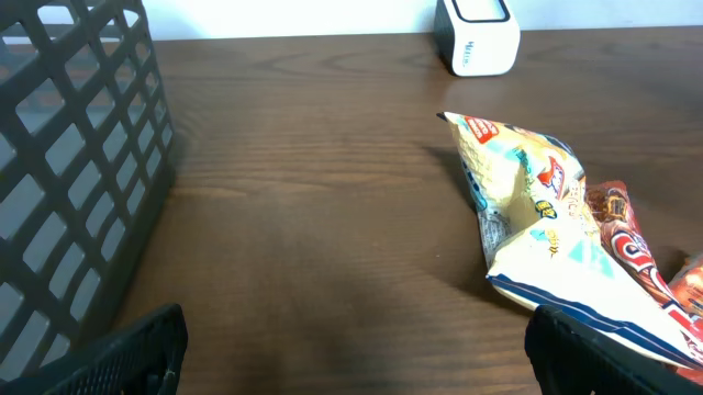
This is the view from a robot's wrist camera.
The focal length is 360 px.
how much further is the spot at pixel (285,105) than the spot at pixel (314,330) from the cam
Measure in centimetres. 18.3 cm
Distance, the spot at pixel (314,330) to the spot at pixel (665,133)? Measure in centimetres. 44.0 cm
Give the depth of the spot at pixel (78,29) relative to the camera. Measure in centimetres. 16.7 cm
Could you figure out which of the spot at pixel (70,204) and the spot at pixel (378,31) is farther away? The spot at pixel (378,31)
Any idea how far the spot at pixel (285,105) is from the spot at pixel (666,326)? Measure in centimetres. 37.7 cm
